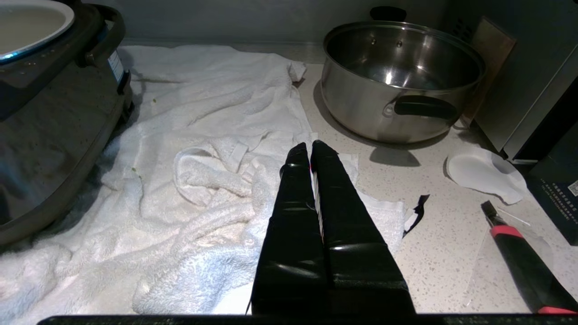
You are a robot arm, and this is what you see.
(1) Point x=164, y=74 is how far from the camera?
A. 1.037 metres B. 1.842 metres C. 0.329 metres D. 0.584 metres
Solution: D
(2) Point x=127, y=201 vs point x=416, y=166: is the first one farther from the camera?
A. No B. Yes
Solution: A
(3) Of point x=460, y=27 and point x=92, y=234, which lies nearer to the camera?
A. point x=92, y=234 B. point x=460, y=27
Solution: A
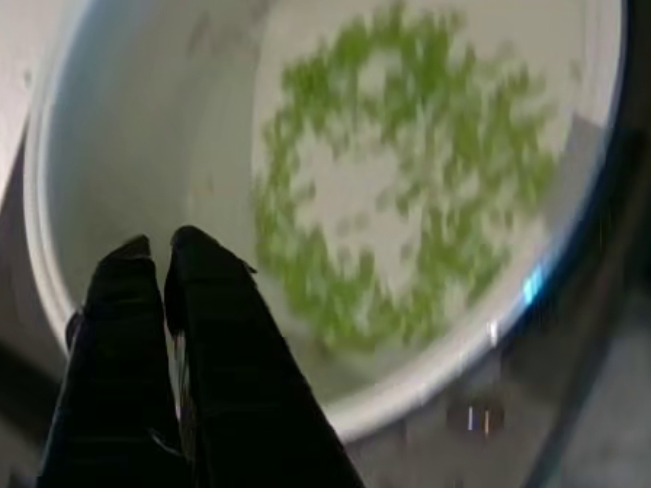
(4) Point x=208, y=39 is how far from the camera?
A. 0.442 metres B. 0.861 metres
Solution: A
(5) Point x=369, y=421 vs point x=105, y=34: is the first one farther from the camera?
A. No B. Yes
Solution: A
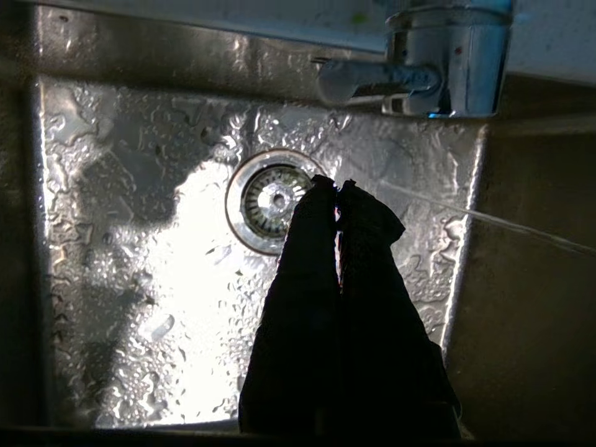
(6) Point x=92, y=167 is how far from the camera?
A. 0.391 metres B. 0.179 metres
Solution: A
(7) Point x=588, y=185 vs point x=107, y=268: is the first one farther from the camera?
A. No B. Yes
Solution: A
